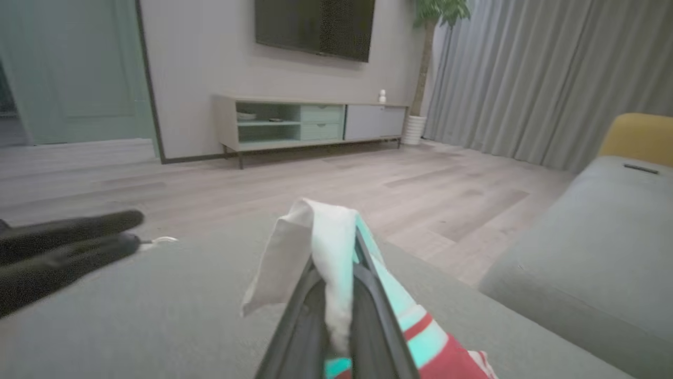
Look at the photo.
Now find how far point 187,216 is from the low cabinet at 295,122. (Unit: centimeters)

117.3 centimeters

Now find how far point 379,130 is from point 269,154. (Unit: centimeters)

117.3 centimeters

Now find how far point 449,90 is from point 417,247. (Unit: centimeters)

322.8 centimeters

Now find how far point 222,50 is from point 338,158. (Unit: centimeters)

124.5 centimeters

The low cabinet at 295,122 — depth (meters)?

2.084 meters

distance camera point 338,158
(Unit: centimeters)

246.0 centimeters

